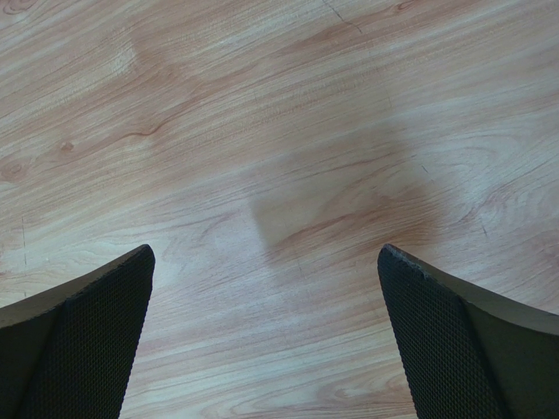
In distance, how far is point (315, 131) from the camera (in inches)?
7.66

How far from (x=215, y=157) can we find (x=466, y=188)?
13.0 centimetres

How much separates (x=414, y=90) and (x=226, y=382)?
0.191 metres

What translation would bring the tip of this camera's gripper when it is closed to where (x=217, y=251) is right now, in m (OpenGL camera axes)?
(-0.031, -0.008, -0.065)

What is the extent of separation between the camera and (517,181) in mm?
175

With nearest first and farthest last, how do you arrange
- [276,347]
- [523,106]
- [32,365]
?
[32,365], [523,106], [276,347]

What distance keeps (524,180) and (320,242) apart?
100 mm

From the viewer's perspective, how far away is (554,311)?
0.176 metres

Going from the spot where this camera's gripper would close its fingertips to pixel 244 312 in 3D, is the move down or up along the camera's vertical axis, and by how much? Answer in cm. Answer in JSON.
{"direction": "down", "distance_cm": 4.2}

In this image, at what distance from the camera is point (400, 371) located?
0.645ft

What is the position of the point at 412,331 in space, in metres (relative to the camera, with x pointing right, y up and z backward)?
(0.042, -0.038, -0.118)

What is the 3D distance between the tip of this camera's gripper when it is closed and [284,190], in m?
0.059

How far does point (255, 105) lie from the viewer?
0.659 ft

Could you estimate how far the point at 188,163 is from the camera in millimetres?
214

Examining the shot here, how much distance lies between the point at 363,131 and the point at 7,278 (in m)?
0.258

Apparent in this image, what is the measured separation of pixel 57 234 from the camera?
24.1 cm

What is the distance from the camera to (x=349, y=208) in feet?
0.638

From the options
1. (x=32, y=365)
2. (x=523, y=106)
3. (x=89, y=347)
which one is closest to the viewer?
(x=32, y=365)

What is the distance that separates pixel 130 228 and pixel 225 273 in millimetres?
67

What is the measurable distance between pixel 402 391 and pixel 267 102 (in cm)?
16.8

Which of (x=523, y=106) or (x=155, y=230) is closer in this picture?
(x=523, y=106)

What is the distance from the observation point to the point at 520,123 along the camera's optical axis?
0.564 feet

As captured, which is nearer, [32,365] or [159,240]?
[32,365]

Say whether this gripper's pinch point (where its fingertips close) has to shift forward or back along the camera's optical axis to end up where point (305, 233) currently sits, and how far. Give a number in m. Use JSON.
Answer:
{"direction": "forward", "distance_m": 0.052}

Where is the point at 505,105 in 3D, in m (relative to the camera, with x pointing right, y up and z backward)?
(0.103, 0.048, -0.173)

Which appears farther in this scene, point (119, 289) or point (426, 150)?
point (426, 150)

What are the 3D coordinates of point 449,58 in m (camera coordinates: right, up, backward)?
(0.080, 0.071, -0.176)
